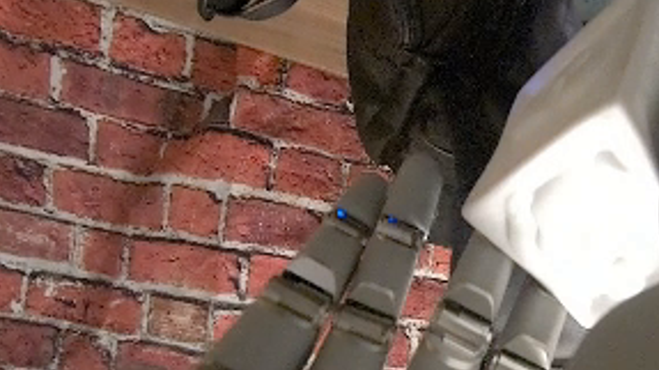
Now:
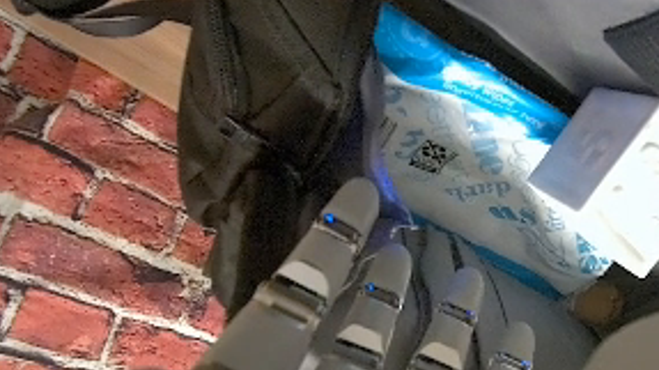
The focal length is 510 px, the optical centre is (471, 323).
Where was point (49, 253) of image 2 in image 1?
[258, 223]
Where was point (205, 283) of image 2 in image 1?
hidden
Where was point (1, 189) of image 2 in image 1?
[213, 178]
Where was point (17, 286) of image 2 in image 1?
[243, 254]
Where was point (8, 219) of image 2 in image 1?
[224, 201]
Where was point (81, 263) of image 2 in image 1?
[282, 225]
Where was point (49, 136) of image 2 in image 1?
[234, 123]
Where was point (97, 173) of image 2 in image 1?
[275, 144]
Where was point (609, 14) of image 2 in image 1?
out of view
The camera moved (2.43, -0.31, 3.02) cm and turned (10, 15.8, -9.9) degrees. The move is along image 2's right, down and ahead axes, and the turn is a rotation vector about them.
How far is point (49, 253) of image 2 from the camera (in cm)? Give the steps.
Match in image 1: (258, 223)
Lens distortion: small, but non-square pixels can throw off triangulation
Depth ≈ 57.8 cm
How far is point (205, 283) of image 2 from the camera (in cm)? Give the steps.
Match in image 1: hidden, so can't triangulate
Depth ≈ 66.1 cm
